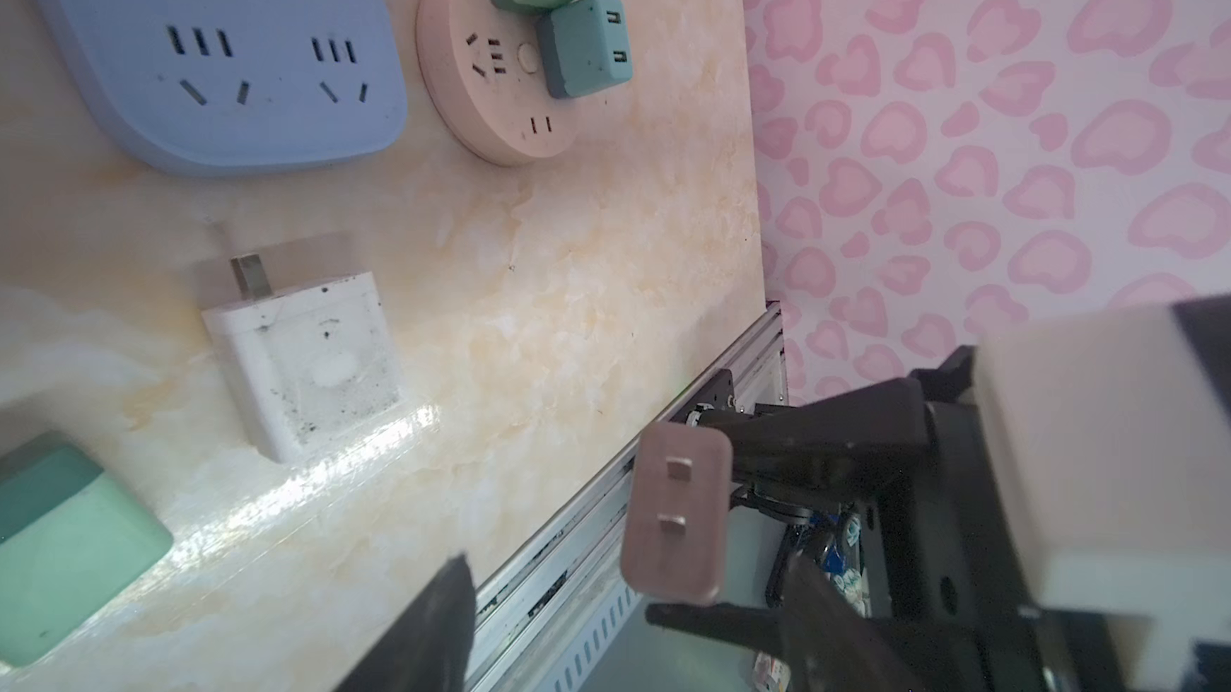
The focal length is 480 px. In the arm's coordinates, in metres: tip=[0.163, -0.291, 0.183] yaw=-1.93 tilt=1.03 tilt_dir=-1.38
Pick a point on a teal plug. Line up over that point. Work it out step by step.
Teal plug: at (584, 33)
Spot straight below the gripper: (296, 462)
Offset right in the image: about 0.119 m
Offset up in the image: about 0.191 m
Image right, in the arm's axes = (cos(yaw), sin(yaw)) = (cos(-1.93), sin(-1.93)) = (-0.352, -0.936)
Image up, in the arm's axes = (-sin(yaw), cos(yaw)) = (0.936, -0.352)
Move = offset right * image right + offset up * image up = 0.119 * (-0.352, -0.936) + 0.191 * (0.936, -0.352) = (0.137, -0.179) m
Goal = tip + move = (0.163, -0.291) + (0.137, -0.179) = (0.300, -0.470) m
Length of the move = sqrt(0.137^2 + (-0.179)^2) = 0.225 m
Lined up before the move (within 0.02 m)? 0.225 >= 0.02, so no
